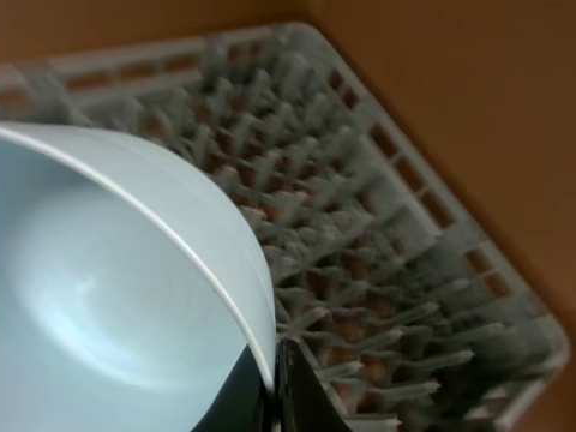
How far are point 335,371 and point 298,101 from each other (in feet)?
1.162

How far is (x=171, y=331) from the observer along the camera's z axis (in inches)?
5.28

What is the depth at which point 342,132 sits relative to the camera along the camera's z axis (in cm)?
52.4

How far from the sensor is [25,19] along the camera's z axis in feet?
1.395

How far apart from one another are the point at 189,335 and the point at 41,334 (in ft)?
0.162

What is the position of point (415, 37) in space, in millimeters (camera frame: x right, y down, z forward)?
(184, -258, 567)

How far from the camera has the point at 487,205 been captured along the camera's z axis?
0.571 metres

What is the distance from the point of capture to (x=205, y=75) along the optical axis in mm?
474

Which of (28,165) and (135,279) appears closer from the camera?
(28,165)

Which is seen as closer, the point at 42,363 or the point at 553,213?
the point at 42,363

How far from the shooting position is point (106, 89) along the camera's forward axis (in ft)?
1.327

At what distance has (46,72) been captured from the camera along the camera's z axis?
0.352 meters

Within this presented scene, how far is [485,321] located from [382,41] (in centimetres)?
42.9

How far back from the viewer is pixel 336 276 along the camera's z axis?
1.482 feet

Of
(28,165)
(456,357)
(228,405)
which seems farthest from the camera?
(456,357)

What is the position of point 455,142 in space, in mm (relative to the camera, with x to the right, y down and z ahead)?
(242, -107, 574)

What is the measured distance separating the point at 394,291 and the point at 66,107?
414mm
